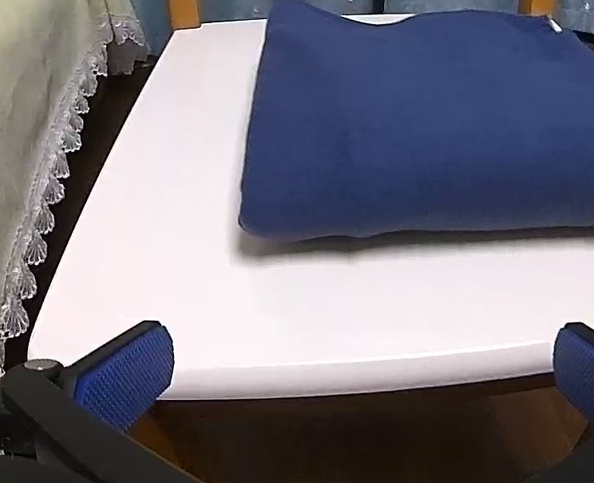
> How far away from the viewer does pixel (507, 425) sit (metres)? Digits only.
0.693
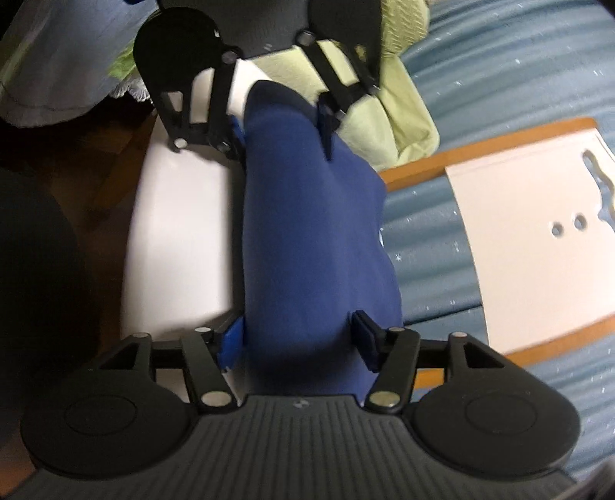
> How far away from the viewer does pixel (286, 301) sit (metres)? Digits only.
0.117
